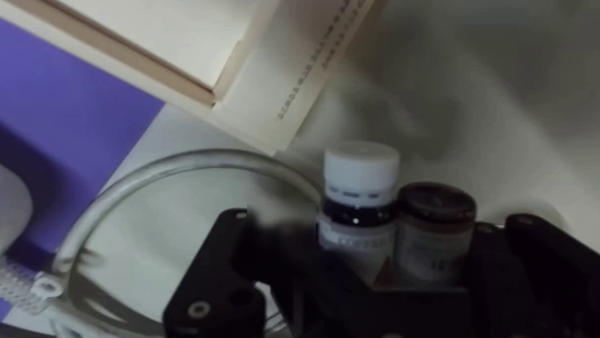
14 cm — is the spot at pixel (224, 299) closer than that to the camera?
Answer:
Yes.
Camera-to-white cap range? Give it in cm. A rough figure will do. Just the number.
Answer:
11
